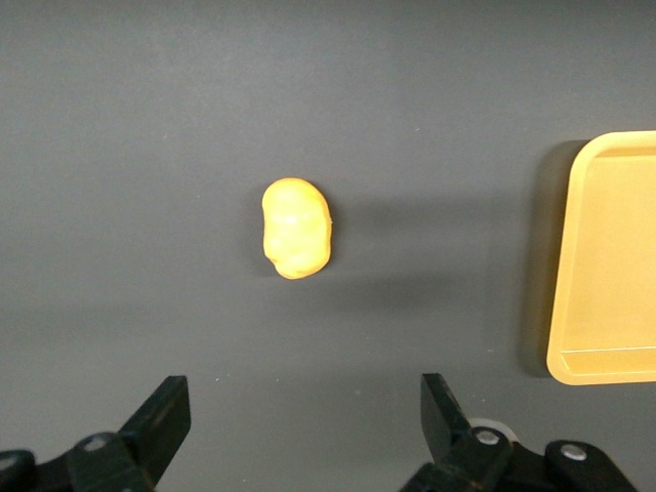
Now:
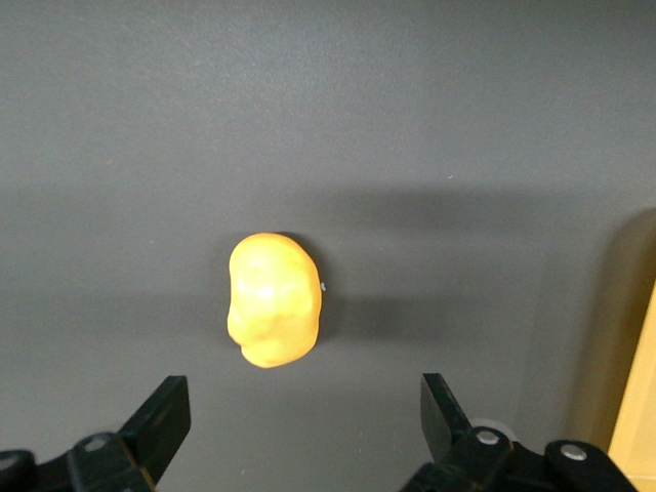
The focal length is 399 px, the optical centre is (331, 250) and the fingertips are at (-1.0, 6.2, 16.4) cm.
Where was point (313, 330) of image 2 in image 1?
[327, 246]
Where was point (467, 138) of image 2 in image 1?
[427, 100]
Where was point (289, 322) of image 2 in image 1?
[311, 238]
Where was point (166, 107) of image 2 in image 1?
[206, 92]
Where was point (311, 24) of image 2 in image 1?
[309, 24]
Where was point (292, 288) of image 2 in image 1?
[311, 214]
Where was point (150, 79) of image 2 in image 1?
[193, 72]
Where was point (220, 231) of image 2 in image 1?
[251, 183]
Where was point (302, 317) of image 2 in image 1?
[320, 234]
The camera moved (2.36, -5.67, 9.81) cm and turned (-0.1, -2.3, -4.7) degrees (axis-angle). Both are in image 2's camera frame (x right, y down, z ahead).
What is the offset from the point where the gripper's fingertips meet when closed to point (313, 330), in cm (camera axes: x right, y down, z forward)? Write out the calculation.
In image 1: (327, 246)
Lens distortion: small
Without the rotation = (327, 246) rotated by (0.1, 2.3, 4.7) degrees = (343, 246)
Shift in y = 246 - 330 = -84 px
Pixels from centre = 246 - 250 = -4 px
Depth = (focal length * move down - pixels from centre * move ahead) / shift = (399 * (-5.67) - (-4) * 9.81) / (-84) = (-2262.33 - (-39.24)) / (-84) = -2223.09 / (-84) = 26.5 cm
Right of the camera = (x - centre x) * depth / focal length = (313 - 331) * 26.5 / 399 = -1.2 cm
Down from the camera = (y - centre y) * depth / focal length = (330 - 250) * 26.5 / 399 = 5.3 cm
From the fingertips = (right, down, depth) - fingertips = (-1.2, 5.3, 26.5) - (-1.0, 6.2, 16.4) = (-0.2, -0.9, 10.1) cm
Between the fingers? no
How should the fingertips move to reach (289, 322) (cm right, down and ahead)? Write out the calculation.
In image 1: (311, 238)
Lens distortion: small
Without the rotation = (311, 238) rotated by (0.1, 2.3, 4.7) degrees = (328, 236)
Shift in y = 236 - 322 = -86 px
Pixels from centre = 236 - 250 = -14 px
Depth = (focal length * move down - pixels from centre * move ahead) / shift = (399 * (-5.67) - (-14) * 9.81) / (-86) = (-2262.33 - (-137.34)) / (-86) = -2124.99 / (-86) = 24.7 cm
Right of the camera = (x - centre x) * depth / focal length = (289 - 331) * 24.7 / 399 = -2.6 cm
Down from the camera = (y - centre y) * depth / focal length = (322 - 250) * 24.7 / 399 = 4.5 cm
From the fingertips = (right, down, depth) - fingertips = (-2.6, 4.5, 24.7) - (-1.0, 6.2, 16.4) = (-1.6, -1.7, 8.3) cm
Between the fingers? no
